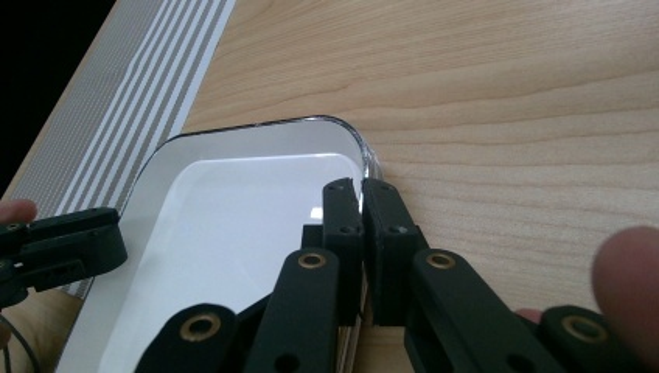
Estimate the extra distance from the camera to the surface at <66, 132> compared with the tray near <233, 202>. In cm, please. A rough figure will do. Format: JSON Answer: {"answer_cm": 21}
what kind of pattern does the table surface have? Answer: light wood grain
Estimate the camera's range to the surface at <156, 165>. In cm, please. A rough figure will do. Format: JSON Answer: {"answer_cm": 20}
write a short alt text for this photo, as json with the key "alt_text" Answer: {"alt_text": "two grippers at the edges of a tray on a table, seen from a wrist camera"}
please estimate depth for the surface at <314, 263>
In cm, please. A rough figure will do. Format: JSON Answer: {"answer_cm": 7}
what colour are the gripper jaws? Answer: the gripper jaws are black.
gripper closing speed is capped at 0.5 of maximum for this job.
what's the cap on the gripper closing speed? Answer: 0.5 of maximum
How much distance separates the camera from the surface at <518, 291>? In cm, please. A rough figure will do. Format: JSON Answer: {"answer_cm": 11}
